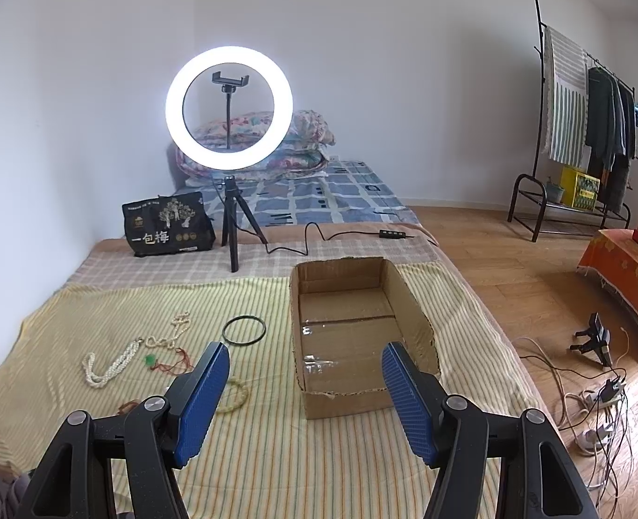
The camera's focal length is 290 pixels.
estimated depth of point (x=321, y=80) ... 1480 mm
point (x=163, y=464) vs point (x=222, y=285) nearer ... point (x=163, y=464)
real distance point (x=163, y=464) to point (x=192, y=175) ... 1385 mm
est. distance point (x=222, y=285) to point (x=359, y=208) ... 566 mm
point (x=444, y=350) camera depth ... 387 mm
